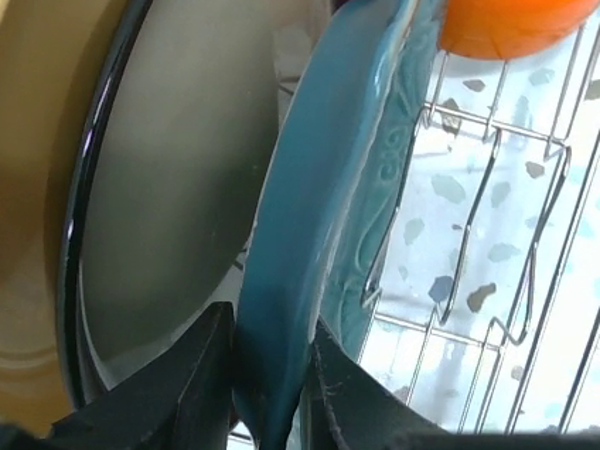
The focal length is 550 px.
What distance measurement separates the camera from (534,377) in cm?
30.7

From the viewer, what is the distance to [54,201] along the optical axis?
0.116 m

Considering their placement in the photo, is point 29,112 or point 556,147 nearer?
point 29,112

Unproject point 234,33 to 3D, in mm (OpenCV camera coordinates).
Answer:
(-19, -54, 156)

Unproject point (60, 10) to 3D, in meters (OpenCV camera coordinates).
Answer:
(-0.045, -0.041, 0.103)

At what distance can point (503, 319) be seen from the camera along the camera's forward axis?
305 mm

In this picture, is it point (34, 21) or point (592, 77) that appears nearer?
point (34, 21)

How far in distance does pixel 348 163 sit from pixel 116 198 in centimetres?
5.7

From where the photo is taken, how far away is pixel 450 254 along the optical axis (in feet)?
0.994

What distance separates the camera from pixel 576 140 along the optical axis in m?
0.296

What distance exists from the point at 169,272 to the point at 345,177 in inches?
2.88

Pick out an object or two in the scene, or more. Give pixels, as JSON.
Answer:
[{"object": "embossed teal plate", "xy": [324, 261]}]

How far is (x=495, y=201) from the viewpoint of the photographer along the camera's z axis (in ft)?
0.984

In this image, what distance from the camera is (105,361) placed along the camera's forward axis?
0.147m

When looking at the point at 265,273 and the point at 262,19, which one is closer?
the point at 265,273

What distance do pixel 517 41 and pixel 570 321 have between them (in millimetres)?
155

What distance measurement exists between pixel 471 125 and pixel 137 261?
0.701 ft

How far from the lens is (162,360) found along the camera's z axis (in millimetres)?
101
